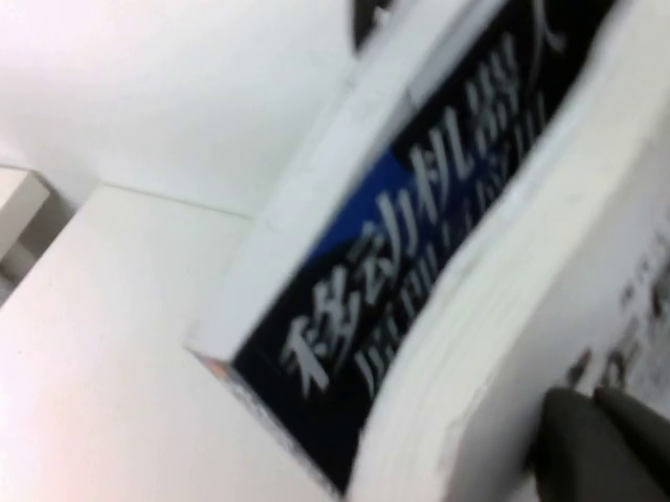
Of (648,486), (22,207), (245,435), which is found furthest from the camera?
(22,207)

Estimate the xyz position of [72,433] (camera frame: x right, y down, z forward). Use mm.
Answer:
(-178, 116, 438)

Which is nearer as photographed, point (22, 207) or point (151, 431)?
point (151, 431)

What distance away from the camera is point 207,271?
48.0 cm

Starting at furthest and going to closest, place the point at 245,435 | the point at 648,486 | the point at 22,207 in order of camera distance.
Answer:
the point at 22,207 → the point at 245,435 → the point at 648,486

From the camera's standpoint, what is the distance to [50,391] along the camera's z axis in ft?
1.523

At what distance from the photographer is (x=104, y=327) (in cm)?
48.1

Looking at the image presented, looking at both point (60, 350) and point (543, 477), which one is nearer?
point (543, 477)

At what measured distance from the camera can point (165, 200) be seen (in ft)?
1.760

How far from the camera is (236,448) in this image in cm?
39.6

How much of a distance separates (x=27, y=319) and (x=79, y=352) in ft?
0.225

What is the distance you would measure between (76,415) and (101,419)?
0.069 feet

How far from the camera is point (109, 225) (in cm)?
54.1

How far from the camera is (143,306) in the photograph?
481 millimetres

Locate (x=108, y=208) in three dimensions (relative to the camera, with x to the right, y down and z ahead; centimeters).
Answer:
(-19.4, -4.8, 55.2)

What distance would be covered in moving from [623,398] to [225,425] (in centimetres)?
33.1

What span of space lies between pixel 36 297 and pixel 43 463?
14.7 cm

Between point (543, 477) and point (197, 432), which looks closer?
point (543, 477)

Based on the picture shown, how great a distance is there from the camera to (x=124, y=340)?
1.539ft

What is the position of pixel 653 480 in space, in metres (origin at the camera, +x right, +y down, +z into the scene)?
(0.043, 0.029, 0.086)

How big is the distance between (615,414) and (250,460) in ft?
1.037

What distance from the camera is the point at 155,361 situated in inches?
17.72

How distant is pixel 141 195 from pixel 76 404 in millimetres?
188
